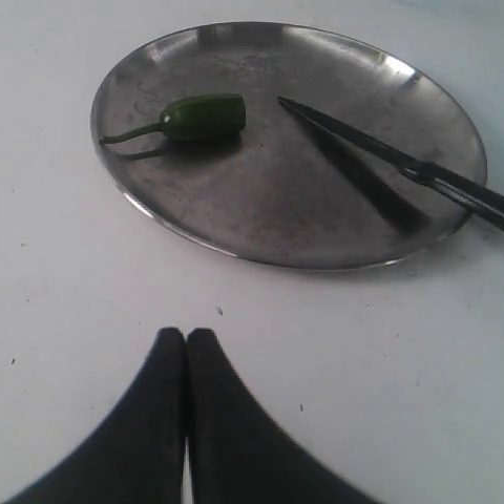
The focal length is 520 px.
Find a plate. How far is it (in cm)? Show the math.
Location: (286, 210)
Endpoints: (90, 114), (486, 177)
Apparent span = sqrt((486 - 90)^2 + (177 - 114)^2) = 401 px
Physical span: about 25.3 cm
Distance from the camera = focal length * physical span / apparent span = 520 * 25.3 / 401 = 32.8 cm
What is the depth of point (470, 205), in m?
0.275
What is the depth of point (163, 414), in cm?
8.1
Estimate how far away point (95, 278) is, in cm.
25.7
